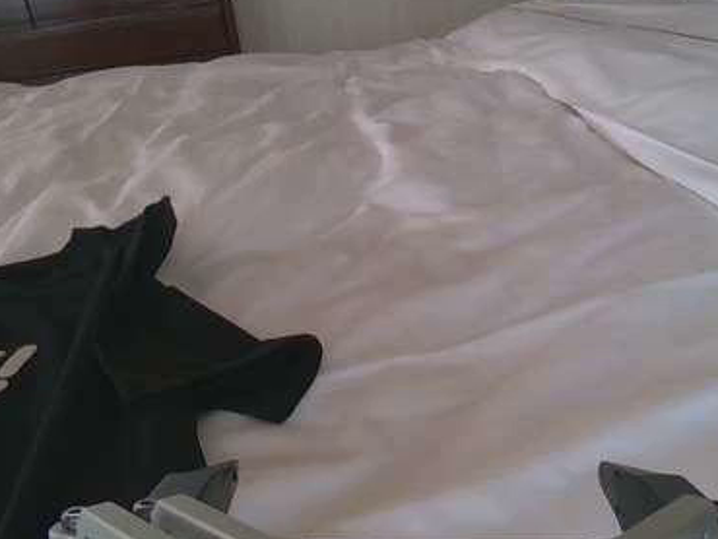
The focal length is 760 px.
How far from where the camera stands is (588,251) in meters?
0.506

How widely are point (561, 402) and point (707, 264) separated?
162mm

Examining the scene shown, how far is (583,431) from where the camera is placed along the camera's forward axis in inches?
13.98

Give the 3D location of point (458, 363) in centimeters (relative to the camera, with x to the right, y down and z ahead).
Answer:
(5.6, 5.3, 42.4)

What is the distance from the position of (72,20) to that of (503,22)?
7.027ft

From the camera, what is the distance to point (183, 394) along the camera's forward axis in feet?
1.309

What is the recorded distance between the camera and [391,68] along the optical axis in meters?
1.393

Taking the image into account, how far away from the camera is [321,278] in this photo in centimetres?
55.2

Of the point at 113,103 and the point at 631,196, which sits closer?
the point at 631,196

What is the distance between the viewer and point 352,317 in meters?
0.490

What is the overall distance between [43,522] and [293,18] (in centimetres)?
341.1

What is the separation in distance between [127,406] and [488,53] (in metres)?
1.013

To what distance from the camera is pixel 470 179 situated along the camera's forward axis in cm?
68.7

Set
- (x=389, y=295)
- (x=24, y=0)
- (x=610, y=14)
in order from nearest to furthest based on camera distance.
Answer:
(x=389, y=295) < (x=610, y=14) < (x=24, y=0)

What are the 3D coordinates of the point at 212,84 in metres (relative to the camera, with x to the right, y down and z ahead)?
(-0.255, -0.323, 1.348)

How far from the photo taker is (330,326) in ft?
1.585

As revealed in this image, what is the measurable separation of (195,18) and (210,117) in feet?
6.889

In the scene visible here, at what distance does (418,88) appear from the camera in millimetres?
1138

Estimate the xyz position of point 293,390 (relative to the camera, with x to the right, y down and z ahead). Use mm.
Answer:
(-36, 67, 417)

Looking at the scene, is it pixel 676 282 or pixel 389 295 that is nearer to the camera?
pixel 676 282

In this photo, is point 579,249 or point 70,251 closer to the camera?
point 579,249

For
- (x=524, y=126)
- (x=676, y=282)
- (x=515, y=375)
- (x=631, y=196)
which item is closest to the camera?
(x=515, y=375)

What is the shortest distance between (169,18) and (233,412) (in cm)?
284.8
